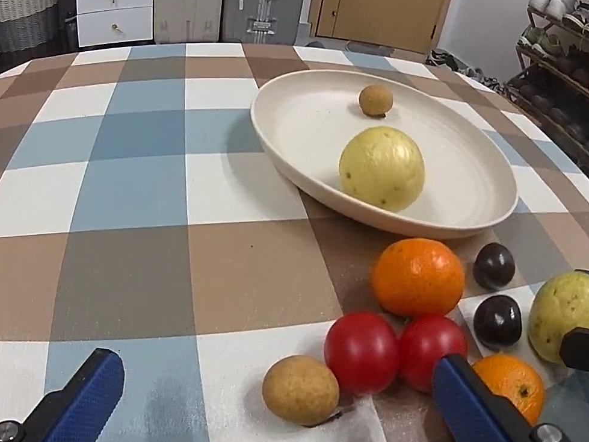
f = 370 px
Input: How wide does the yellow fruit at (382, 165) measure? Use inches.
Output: 1.8
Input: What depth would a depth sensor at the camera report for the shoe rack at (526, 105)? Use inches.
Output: 51.3
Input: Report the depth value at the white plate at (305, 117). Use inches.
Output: 10.9
